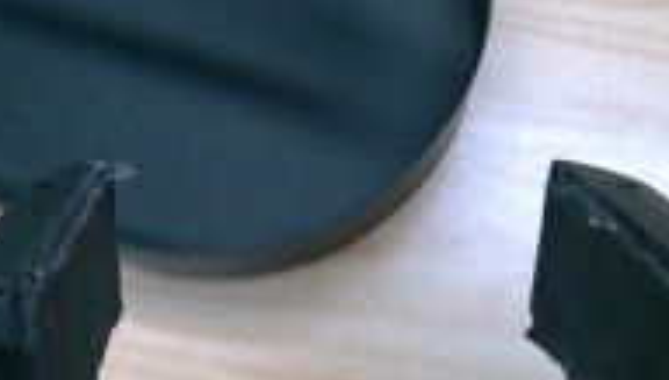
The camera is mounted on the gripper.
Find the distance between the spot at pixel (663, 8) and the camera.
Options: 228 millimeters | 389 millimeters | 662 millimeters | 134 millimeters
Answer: 228 millimeters
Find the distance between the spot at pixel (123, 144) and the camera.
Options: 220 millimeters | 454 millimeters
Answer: 220 millimeters
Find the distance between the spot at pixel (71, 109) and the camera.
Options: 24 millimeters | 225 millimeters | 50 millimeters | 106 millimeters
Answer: 225 millimeters
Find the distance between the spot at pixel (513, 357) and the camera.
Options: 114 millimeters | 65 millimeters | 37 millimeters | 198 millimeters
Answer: 198 millimeters
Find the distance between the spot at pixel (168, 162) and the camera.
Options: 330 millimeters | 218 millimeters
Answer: 218 millimeters
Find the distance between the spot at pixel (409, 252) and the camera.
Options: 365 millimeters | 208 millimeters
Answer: 208 millimeters
